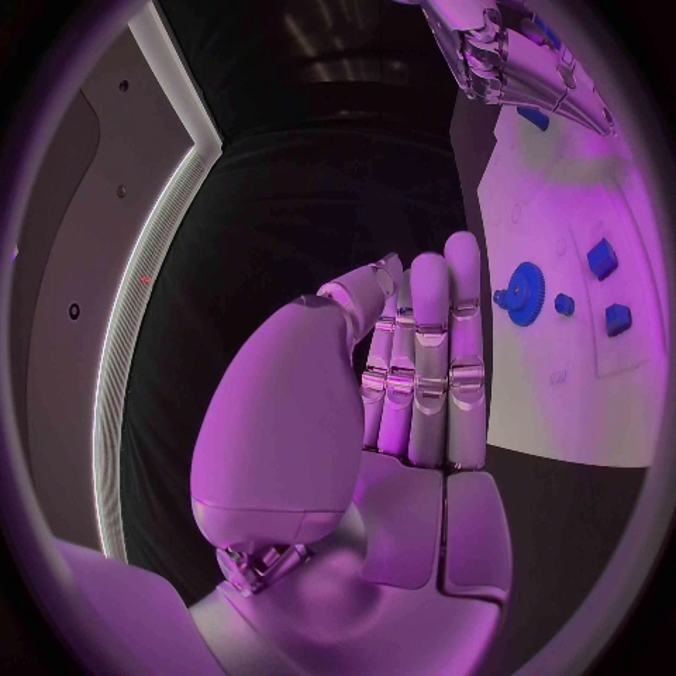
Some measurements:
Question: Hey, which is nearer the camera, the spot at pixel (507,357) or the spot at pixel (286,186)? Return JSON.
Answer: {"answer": "spot at pixel (507,357)"}

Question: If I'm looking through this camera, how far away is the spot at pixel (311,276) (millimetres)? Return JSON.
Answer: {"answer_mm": 677}

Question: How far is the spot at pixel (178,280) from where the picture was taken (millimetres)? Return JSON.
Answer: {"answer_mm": 814}

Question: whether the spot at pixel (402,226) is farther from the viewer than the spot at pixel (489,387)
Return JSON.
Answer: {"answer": true}

